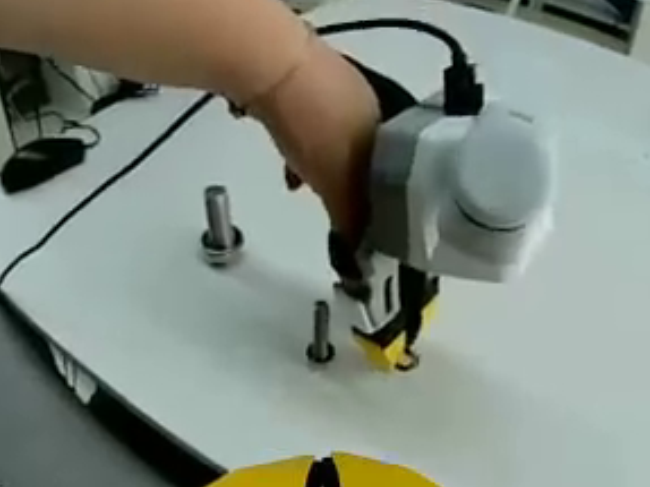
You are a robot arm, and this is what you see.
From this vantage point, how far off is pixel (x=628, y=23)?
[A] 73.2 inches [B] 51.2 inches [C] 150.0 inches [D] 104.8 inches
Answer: [C]
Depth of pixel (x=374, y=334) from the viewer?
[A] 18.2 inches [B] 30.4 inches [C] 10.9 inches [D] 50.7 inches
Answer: [C]
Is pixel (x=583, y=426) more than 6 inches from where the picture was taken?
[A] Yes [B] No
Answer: [A]
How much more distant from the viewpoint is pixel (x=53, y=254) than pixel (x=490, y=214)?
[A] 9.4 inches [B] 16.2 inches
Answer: [A]
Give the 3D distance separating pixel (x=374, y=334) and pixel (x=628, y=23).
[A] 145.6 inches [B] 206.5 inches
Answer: [B]
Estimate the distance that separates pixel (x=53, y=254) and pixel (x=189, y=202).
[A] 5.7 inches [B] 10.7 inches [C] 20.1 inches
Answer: [A]
